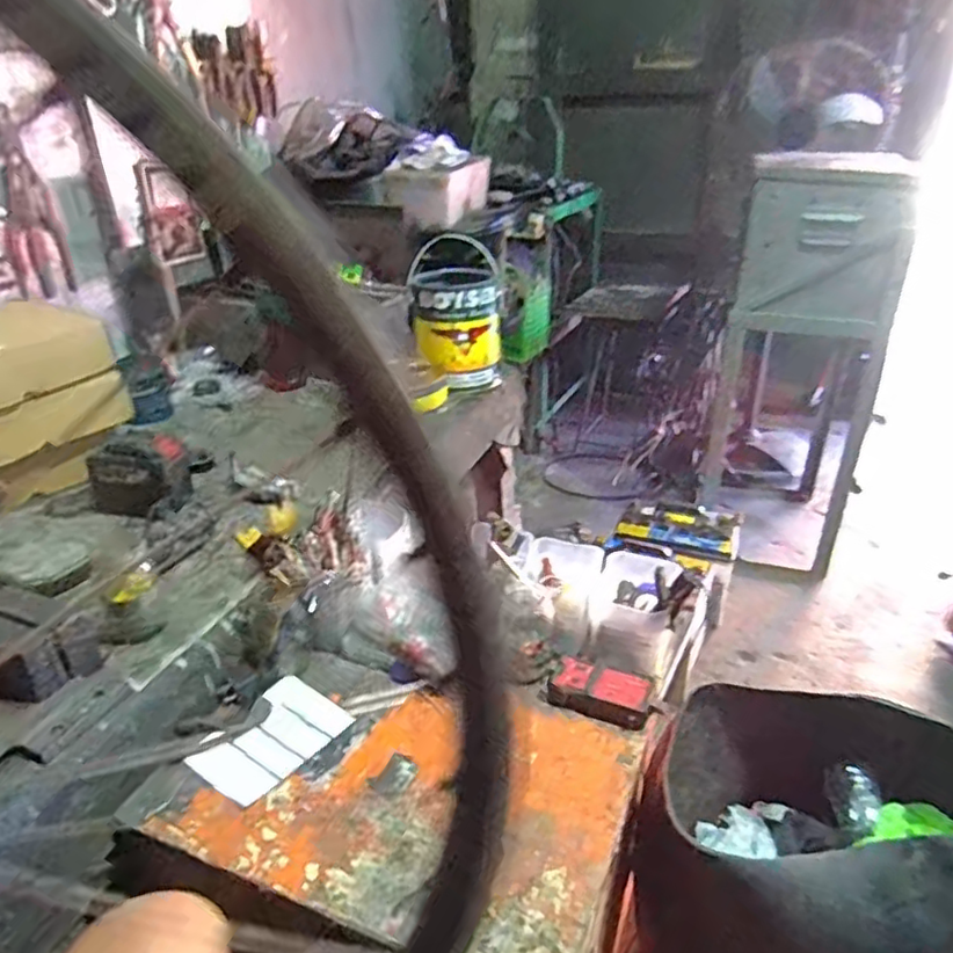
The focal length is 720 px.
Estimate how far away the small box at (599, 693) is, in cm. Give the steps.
Endpoints: (548, 679), (651, 711)
Real size ≈ 11.4 cm
Size in the image = sqrt((651 - 548)^2 + (711 - 679)^2) = 108 px
Depth = focal length * real size / size in the image = 720 * 11.4 / 108 = 76.0 cm
